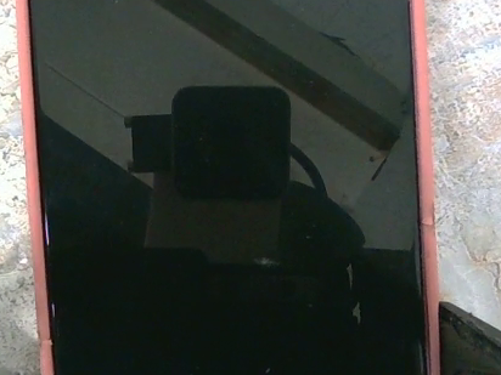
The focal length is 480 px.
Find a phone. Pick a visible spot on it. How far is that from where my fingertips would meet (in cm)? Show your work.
Where the fingertips would meet: at (196, 330), depth ≈ 9.5 cm
Phone: at (223, 44), depth ≈ 8.6 cm
Forward = object depth - fingertip depth = 8.6 - 9.5 = -0.9 cm
Right of the fingertips ≈ 0.5 cm
Down from the fingertips ≈ -5.5 cm
Total distance = √(forward² + right² + down²) = √((-0.9)² + 0.5² + (-5.5)²) = 5.6 cm
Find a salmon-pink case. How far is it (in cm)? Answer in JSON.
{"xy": [31, 143], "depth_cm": 8.7}
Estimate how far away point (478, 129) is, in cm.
9.6
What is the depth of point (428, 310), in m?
0.086
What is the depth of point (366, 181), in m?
0.086
